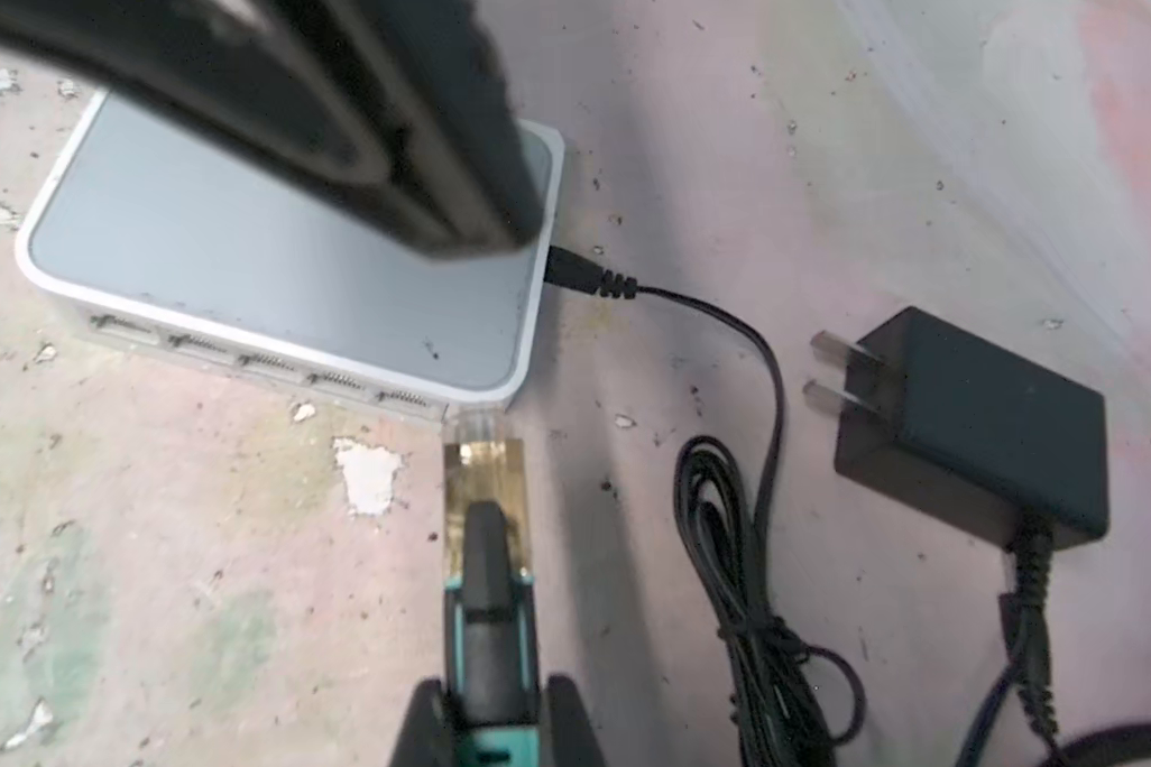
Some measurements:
Question: what is distance of the plug at pixel 973,433 to the camera
Use a full sentence.
Answer: The plug at pixel 973,433 is at a depth of 0.166 meters.

Question: How broad is the plug at pixel 973,433? Use a full sentence.
Answer: The span of the plug at pixel 973,433 from edge to edge is 0.040 meters.

